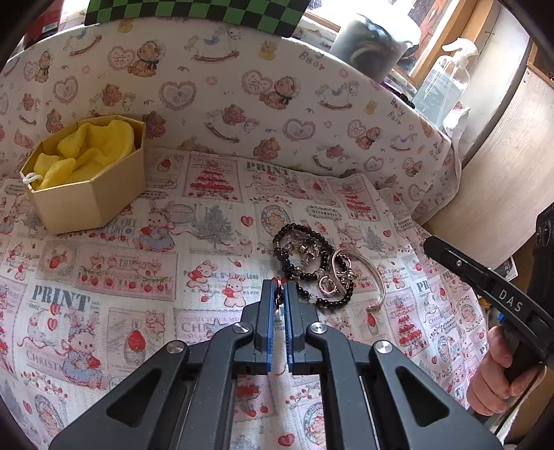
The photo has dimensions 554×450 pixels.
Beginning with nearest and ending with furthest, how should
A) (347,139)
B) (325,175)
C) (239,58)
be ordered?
(239,58) < (347,139) < (325,175)

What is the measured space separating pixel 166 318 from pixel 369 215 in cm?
24.7

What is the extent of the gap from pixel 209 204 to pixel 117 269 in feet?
0.30

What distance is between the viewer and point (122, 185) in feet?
0.39

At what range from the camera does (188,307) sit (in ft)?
0.39

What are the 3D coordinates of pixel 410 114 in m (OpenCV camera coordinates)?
(0.177, -0.154, 0.207)

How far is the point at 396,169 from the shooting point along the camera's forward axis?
29.3 cm

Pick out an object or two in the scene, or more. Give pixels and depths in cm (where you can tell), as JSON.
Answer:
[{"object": "red heart charm", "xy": [277, 281]}, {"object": "gold octagonal box", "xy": [86, 194]}, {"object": "padded teddy-print wall", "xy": [242, 97], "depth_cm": 17.2}, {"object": "black bead bracelet", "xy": [304, 256]}, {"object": "silver bangle", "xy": [375, 273]}, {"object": "wooden panel", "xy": [502, 166]}]

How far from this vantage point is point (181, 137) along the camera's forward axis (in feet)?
0.64

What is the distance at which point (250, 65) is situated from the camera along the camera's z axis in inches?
5.73

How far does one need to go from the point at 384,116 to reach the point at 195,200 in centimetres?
23.6

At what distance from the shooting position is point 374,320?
16.0 cm

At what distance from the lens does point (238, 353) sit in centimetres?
6.8

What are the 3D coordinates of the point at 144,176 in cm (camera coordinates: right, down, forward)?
(-10.4, -4.3, 14.1)

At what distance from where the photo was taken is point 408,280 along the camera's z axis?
0.20 metres

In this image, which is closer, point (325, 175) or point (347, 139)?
point (347, 139)

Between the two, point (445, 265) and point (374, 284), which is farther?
point (374, 284)

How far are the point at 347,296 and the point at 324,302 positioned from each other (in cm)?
2.6
